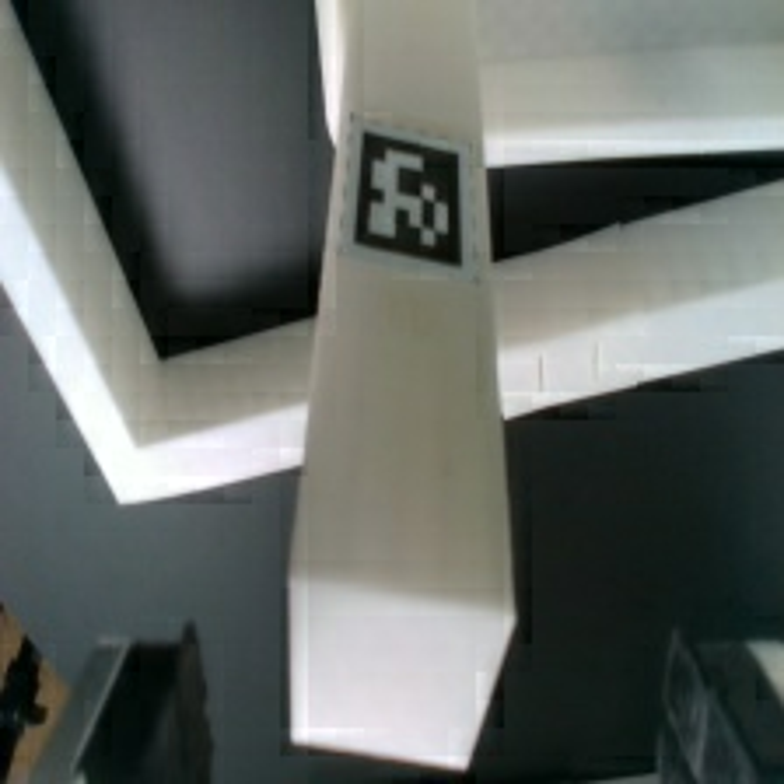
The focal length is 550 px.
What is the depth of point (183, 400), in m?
0.241
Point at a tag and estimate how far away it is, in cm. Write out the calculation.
Position in the image: (414, 194)
Endpoints: (349, 191), (472, 198)
Size in the image = sqrt((472 - 349)**2 + (198 - 191)**2) = 123 px
True size ~ 2.4 cm
Depth = focal length * true size / size in the image = 550 * 2.4 / 123 = 10.7 cm
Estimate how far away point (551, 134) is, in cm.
16.9
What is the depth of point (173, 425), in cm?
23.6
